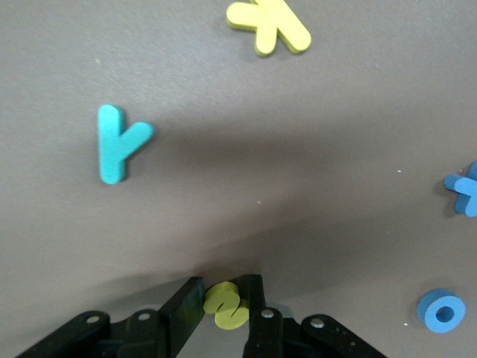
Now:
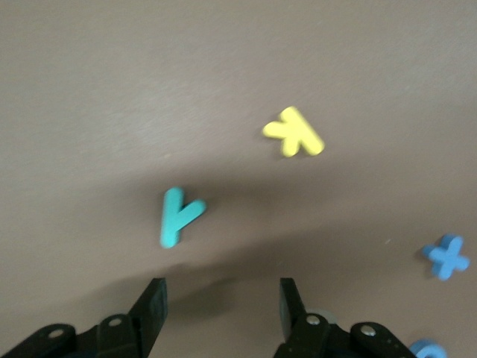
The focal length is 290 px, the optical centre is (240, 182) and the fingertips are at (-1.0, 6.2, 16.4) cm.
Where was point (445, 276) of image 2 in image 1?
[472, 211]
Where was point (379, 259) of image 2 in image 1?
[388, 193]
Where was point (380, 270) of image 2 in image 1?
[389, 207]
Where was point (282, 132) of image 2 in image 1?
[252, 18]
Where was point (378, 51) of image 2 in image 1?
out of view
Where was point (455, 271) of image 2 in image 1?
out of view
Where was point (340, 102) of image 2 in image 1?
out of view
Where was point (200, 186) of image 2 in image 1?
[144, 103]
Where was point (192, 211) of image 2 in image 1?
[136, 137]
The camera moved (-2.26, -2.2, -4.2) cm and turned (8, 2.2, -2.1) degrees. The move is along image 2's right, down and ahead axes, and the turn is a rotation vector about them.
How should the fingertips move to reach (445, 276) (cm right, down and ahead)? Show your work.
Match in image 1: (472, 211)
Lens distortion: small
Without the rotation = (472, 211) rotated by (-8, -2.2, 2.1) degrees = (458, 260)
Shift in y = 260 - 276 = -16 px
Pixels from centre = 260 - 182 = 78 px
Depth = (focal length * move down - pixels from centre * move ahead) / shift = (290 * (-2.2) - 78 * (-4.2)) / (-16) = (-638 - (-327.6)) / (-16) = -310.4 / (-16) = 19.4 cm
Right of the camera: about 13.9 cm
Down from the camera: about 6.4 cm
From the fingertips = (right, down, depth) - fingertips = (13.9, 6.4, 19.4) - (-1.0, 6.2, 16.4) = (14.9, 0.2, 3.0) cm
Would the fingertips close on that exact spot? no
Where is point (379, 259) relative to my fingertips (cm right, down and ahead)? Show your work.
Match in image 1: (388, 193)
Lens distortion: small
Without the rotation = (388, 193) rotated by (-8, -2.2, 2.1) degrees = (375, 239)
Shift in y = 239 - 259 = -20 px
Pixels from centre = 239 - 182 = 57 px
Depth = (focal length * move down - pixels from centre * move ahead) / shift = (290 * (-2.2) - 57 * (-4.2)) / (-20) = (-638 - (-239.4)) / (-20) = -398.6 / (-20) = 19.9 cm
Right of the camera = (x - centre x) * depth / focal length = (379 - 240) * 19.9 / 290 = 9.5 cm
Down from the camera = (y - centre y) * depth / focal length = (259 - 182) * 19.9 / 290 = 5.3 cm
From the fingertips = (right, down, depth) - fingertips = (9.5, 5.3, 19.9) - (-1.0, 6.2, 16.4) = (10.5, -0.9, 3.5) cm
Would the fingertips close on that exact spot? no
